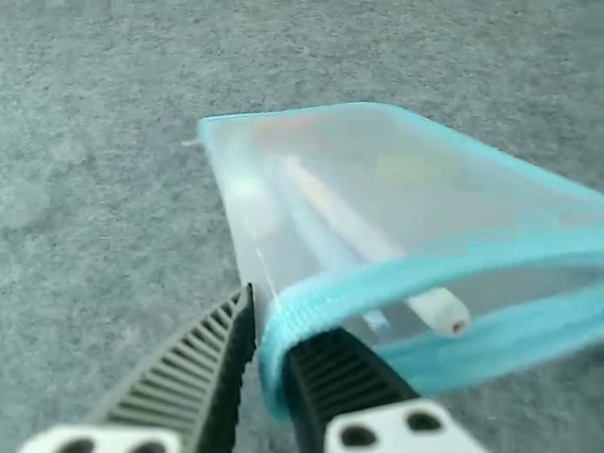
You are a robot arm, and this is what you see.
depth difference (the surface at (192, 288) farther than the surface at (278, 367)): 10.9 cm
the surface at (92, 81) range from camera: 28.0 cm
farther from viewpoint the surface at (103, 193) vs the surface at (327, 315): the surface at (103, 193)
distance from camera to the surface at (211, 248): 22.1 cm
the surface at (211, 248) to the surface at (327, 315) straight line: 13.1 cm
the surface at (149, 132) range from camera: 25.8 cm
